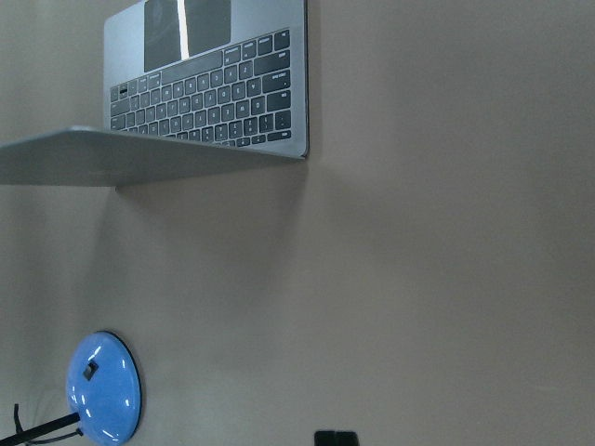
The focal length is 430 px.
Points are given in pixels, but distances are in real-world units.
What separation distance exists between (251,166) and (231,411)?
246mm

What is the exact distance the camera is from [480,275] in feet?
1.004

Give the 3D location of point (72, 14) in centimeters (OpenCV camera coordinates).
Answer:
(-32.3, -29.7, 61.3)

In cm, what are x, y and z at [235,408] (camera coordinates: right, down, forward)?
(-6.3, 18.7, 43.0)

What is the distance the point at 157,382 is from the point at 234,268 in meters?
0.182

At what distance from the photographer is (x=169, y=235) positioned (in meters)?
0.489

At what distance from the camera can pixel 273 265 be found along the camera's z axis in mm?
407

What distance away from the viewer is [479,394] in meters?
0.305

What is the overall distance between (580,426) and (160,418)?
415 millimetres

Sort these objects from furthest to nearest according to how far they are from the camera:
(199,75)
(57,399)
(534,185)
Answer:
1. (57,399)
2. (199,75)
3. (534,185)

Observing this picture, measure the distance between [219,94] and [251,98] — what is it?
0.042 m

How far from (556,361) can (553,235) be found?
82 mm

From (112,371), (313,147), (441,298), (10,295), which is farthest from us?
(10,295)

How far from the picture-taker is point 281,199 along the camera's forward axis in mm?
403

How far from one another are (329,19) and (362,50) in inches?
1.85

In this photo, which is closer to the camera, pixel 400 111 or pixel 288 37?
pixel 400 111

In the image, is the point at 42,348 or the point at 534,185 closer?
the point at 534,185

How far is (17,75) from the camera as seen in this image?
0.705 meters

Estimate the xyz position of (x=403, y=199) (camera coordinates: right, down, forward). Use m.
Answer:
(0.083, -0.018, 0.338)

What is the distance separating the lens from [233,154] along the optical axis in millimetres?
318

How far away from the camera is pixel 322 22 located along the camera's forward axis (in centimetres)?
38.1

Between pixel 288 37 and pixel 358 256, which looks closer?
pixel 358 256

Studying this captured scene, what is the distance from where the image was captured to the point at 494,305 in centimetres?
30.1
